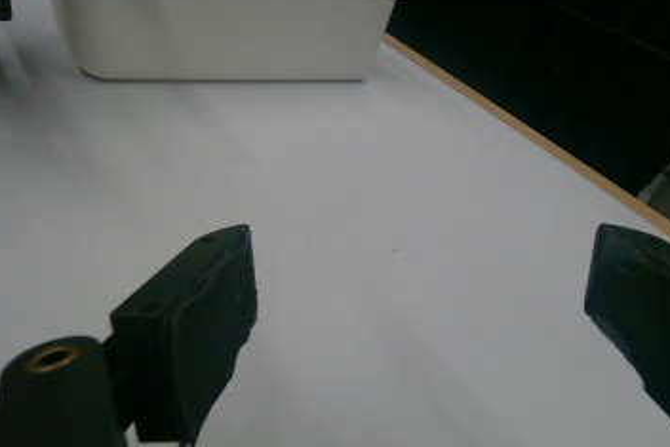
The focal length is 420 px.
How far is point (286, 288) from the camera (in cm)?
21.1
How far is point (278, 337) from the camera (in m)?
0.189
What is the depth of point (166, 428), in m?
0.064
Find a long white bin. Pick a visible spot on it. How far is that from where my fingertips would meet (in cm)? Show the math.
Where the fingertips would meet: at (416, 242), depth ≈ 11.2 cm
Long white bin: at (257, 35), depth ≈ 33.9 cm
Forward = object depth - fingertip depth = 33.9 - 11.2 = 22.7 cm
Right of the fingertips ≈ -11.2 cm
Down from the fingertips ≈ -15.7 cm
Straight-line distance = sqrt(forward^2 + right^2 + down^2) = sqrt(22.7^2 + (-11.2)^2 + (-15.7)^2) = 29.8 cm
